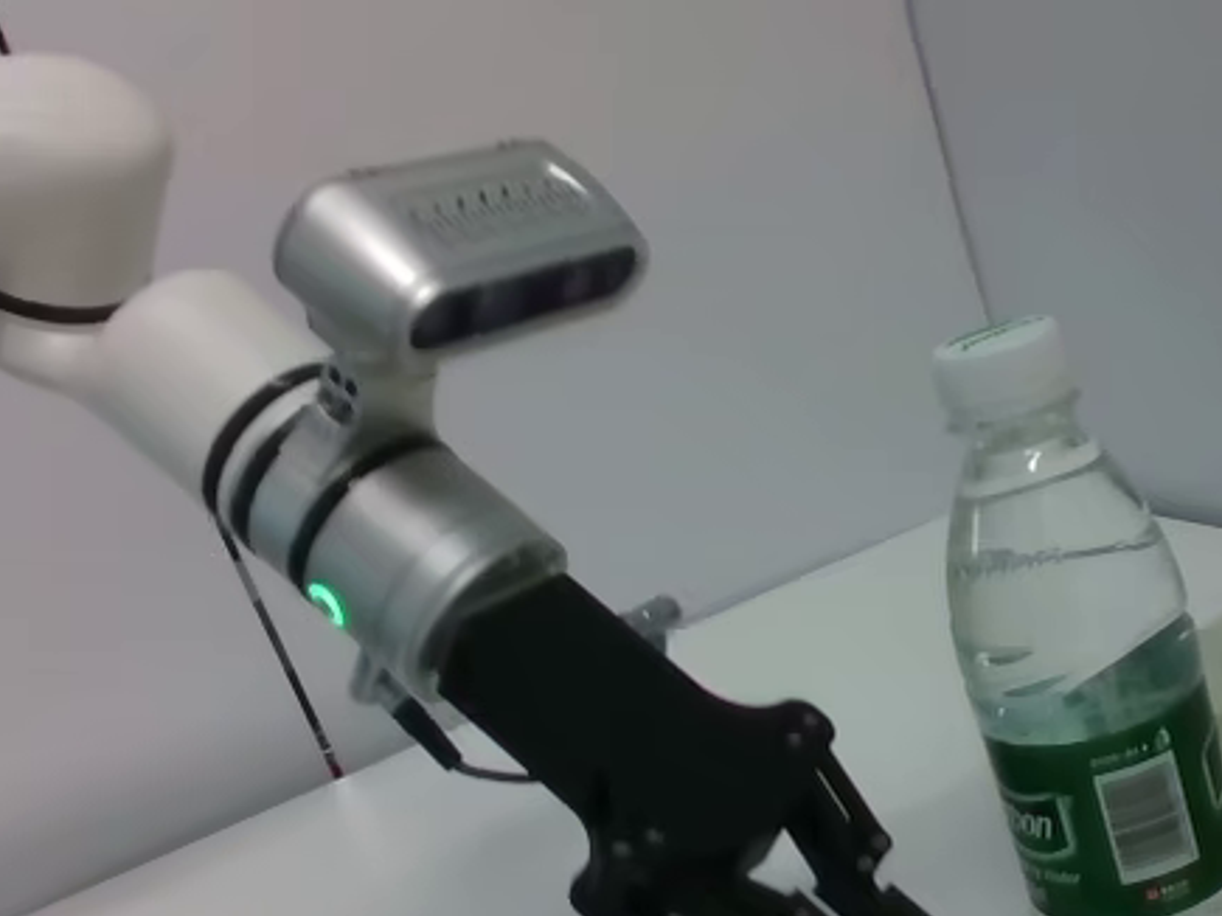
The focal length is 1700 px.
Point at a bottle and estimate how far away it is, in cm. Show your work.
Location: (1074, 633)
Edge pixels: (967, 693), (1196, 636)
Apparent size = √((1196 - 967)² + (693 - 636)²) = 236 px
Real size ≈ 5.8 cm
Depth = focal length × real size / apparent size = 1700 × 5.8 / 236 = 41.8 cm
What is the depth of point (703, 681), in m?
0.812
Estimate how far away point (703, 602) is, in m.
0.900
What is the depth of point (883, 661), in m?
0.763
